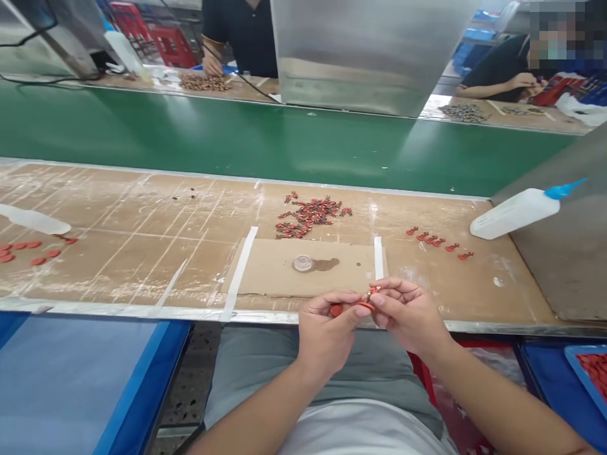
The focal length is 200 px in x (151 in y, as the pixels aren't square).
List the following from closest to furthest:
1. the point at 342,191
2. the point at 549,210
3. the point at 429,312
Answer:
the point at 429,312
the point at 549,210
the point at 342,191

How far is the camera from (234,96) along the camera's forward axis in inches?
37.28

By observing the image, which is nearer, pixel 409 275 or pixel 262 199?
pixel 409 275

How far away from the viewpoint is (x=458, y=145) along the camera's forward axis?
944mm

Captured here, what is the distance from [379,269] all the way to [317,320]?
20.0cm

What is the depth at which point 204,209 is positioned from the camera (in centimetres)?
50.3

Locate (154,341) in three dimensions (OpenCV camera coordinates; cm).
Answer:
(-29.4, 30.5, 43.3)

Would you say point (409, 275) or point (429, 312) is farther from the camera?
point (409, 275)

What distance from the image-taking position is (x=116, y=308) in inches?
14.85

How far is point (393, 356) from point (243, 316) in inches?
12.08

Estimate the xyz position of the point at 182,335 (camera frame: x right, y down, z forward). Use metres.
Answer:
(-0.299, 0.365, 0.536)

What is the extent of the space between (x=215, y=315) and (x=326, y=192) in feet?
1.366

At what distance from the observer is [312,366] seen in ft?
0.682

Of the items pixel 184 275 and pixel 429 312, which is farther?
pixel 184 275

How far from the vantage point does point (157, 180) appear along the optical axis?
22.55 inches

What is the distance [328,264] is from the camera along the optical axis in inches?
15.08

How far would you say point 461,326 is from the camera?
30.7cm

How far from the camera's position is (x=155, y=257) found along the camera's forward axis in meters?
0.430

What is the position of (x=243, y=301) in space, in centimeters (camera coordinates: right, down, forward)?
(-10.0, 17.2, 35.7)

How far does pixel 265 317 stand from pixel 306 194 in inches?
14.41

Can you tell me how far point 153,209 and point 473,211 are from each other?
79.5cm

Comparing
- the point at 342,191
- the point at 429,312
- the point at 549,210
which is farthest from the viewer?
the point at 342,191

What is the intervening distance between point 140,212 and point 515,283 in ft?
2.774
